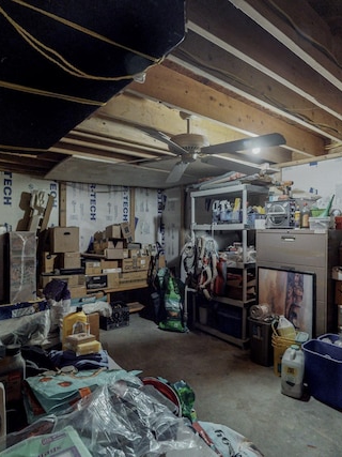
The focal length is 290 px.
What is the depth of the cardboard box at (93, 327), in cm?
266.4
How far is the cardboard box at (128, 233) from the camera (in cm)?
489.6
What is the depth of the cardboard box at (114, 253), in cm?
456.2
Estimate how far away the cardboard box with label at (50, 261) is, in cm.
413.9
